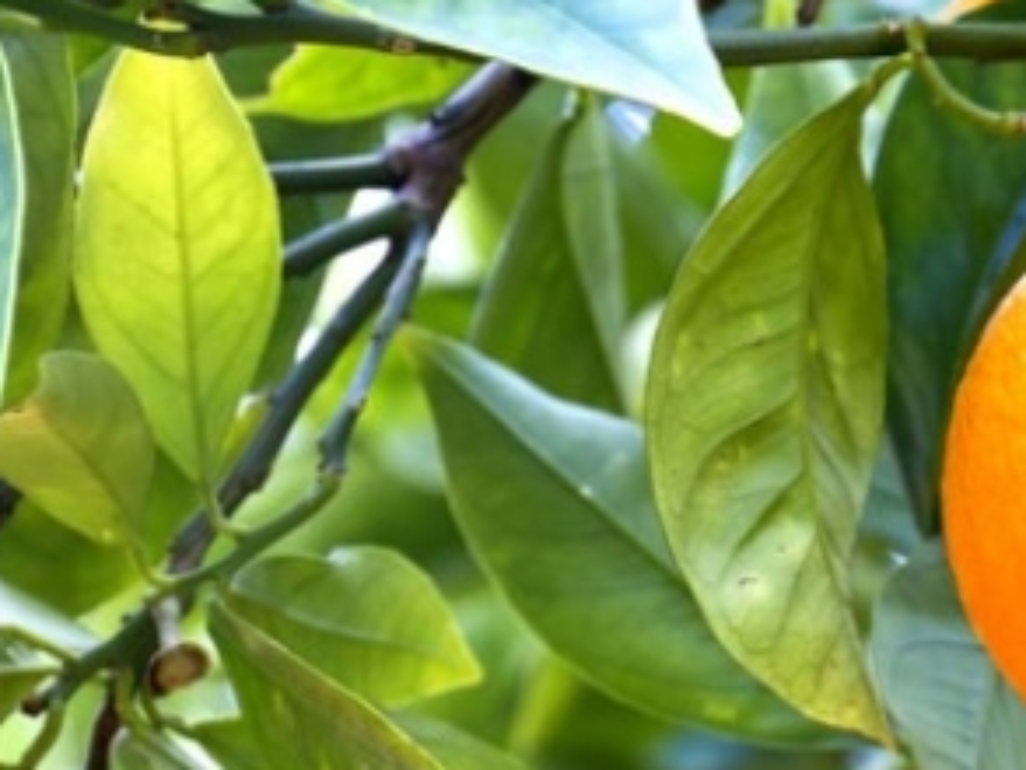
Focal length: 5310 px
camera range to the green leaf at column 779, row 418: 69 cm.
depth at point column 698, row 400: 69 cm.
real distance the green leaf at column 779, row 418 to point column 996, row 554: 4 cm.
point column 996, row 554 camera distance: 67 cm.
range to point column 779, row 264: 70 cm.
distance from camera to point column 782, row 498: 69 cm.
